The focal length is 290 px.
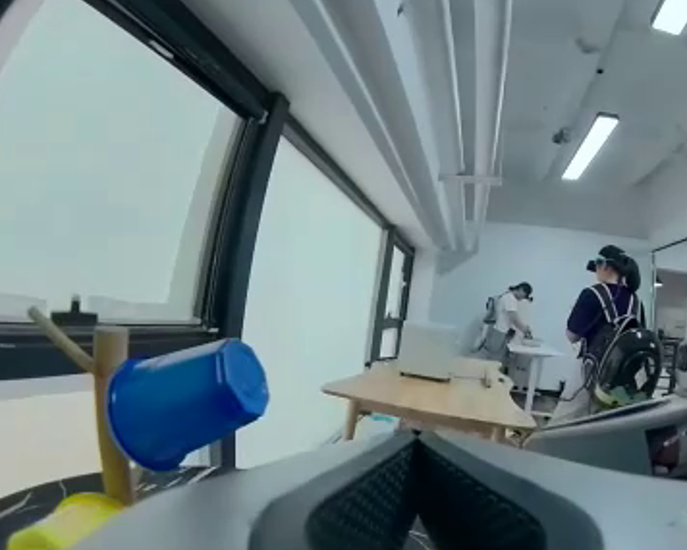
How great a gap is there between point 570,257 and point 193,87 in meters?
4.548

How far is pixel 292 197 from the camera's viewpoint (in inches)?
53.42

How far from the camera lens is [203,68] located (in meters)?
0.738

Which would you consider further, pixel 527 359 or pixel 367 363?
pixel 527 359

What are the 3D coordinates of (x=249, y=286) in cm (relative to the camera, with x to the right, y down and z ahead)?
(-37.1, 4.4, 116.9)

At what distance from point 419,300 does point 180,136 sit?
3.003 meters

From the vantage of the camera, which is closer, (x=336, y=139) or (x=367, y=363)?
(x=336, y=139)

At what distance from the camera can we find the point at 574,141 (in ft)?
8.409

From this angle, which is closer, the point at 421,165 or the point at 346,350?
the point at 421,165

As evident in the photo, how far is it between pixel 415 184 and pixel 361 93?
1.066 m

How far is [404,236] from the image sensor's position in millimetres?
3016

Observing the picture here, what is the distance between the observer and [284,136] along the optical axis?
1.236 meters

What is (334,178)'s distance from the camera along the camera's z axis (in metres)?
1.626

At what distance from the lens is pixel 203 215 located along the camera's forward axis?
0.957 meters

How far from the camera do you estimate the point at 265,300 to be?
4.127 ft

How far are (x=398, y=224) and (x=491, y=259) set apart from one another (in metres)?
2.113

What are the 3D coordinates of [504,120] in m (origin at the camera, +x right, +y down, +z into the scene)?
(1.752, -1.825, 2.774)
